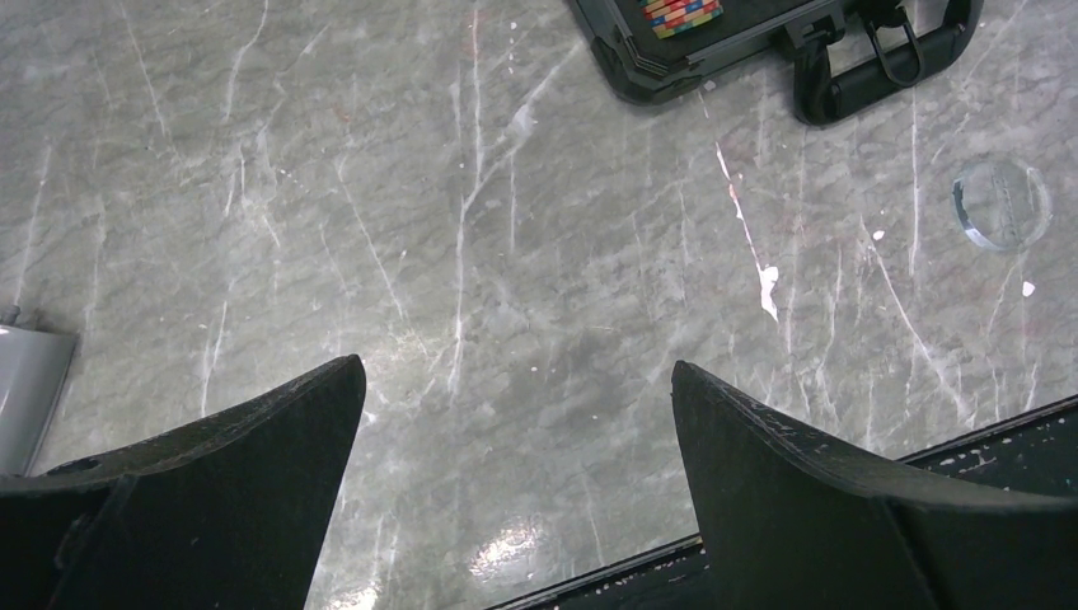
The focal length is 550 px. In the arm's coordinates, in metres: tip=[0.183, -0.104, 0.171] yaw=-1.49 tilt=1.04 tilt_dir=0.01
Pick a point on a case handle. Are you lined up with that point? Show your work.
Case handle: pixel (829, 95)
Going straight down, the gripper lands at: (490, 380)
Offset right in the picture ≈ 0.198 m
Offset up in the picture ≈ 0.173 m
Picture right, in the arm's axes = (cos(yaw), sin(yaw)) = (cos(-1.49), sin(-1.49)) = (0.081, -0.997)
Picture up, in the arm's axes = (-sin(yaw), cos(yaw)) = (0.997, 0.081)
Move = offset right · picture right + offset up · picture up = 0.198 · (0.081, -0.997) + 0.173 · (0.997, 0.081) = (0.189, -0.183) m
New position = tip + move = (0.183, -0.104) + (0.189, -0.183) = (0.372, -0.287) m
Distance to move = √(0.189² + (-0.183)²) = 0.263 m
Lined up (within 0.02 m)? 0.263 ≥ 0.02, so no
